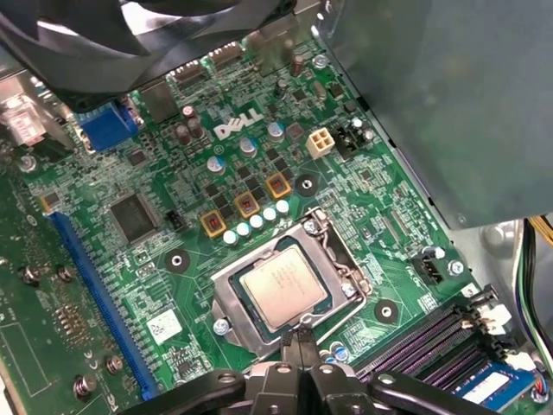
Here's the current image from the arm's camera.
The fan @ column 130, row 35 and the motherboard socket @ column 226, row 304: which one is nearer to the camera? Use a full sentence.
Comparing the fan @ column 130, row 35 and the motherboard socket @ column 226, row 304, the smaller distance from the camera belongs to the fan.
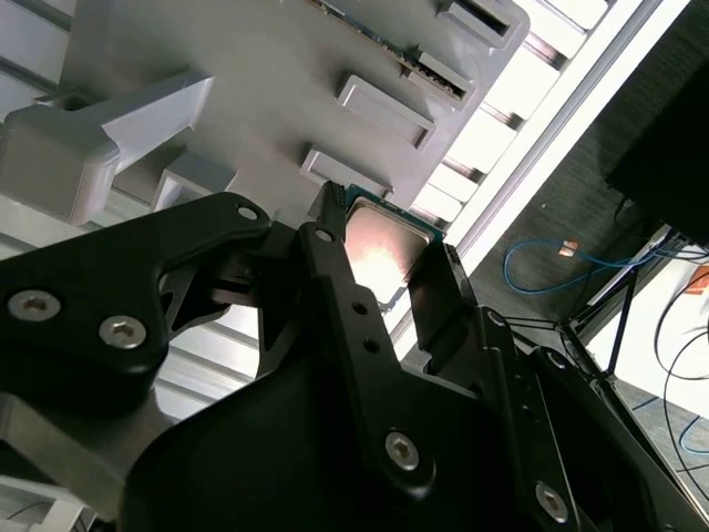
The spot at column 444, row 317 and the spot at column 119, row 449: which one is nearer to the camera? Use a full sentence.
Comparing the spot at column 444, row 317 and the spot at column 119, row 449, the smaller distance from the camera belongs to the spot at column 119, row 449.
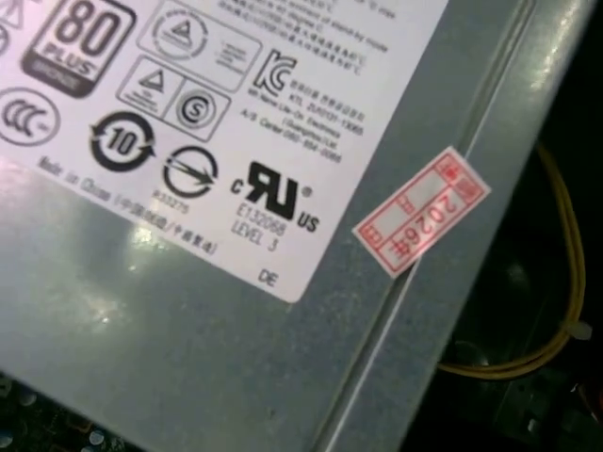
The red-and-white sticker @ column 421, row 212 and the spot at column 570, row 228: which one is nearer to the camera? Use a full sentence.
Comparing the red-and-white sticker @ column 421, row 212 and the spot at column 570, row 228, the smaller distance from the camera belongs to the red-and-white sticker @ column 421, row 212.
